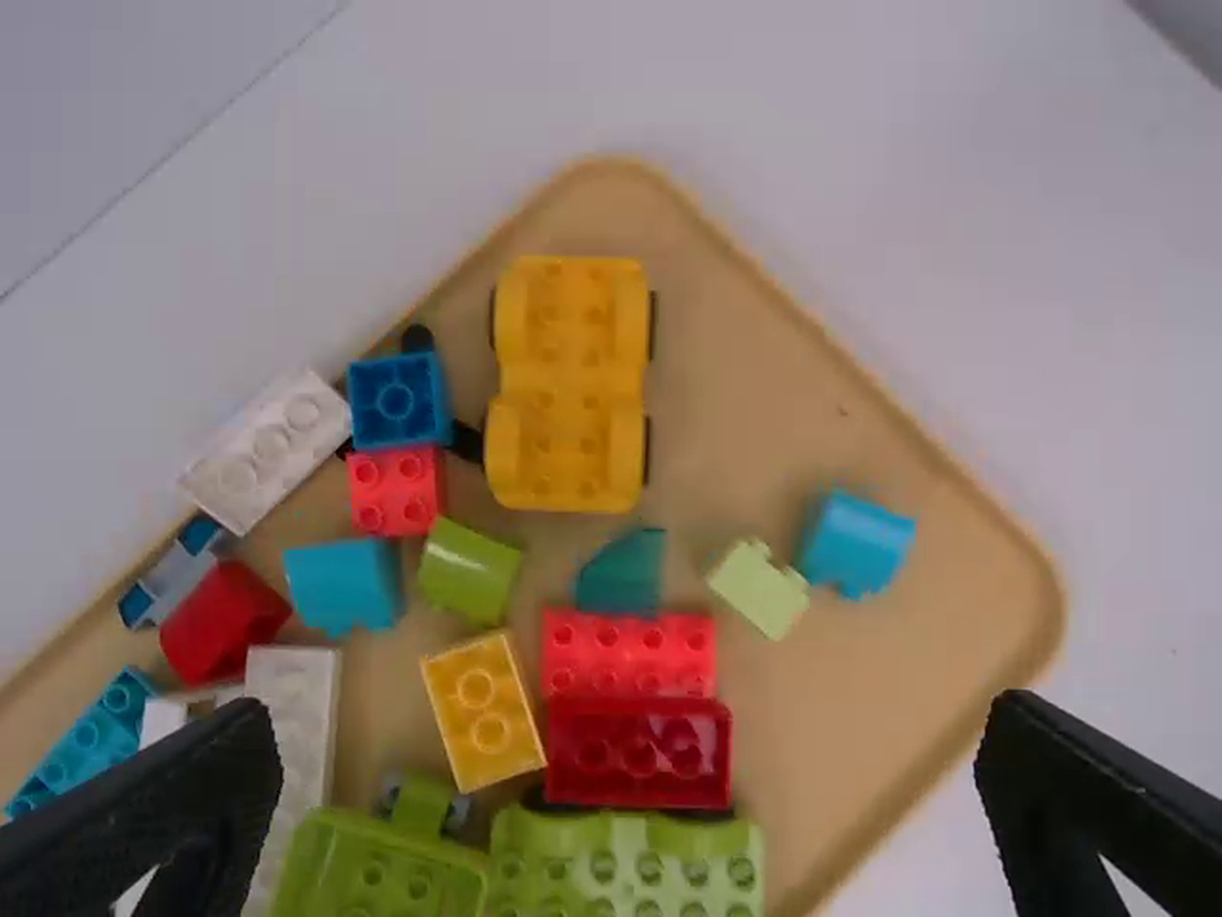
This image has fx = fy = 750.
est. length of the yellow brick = 50 millimetres.
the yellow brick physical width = 33 millimetres.
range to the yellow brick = 263 millimetres.
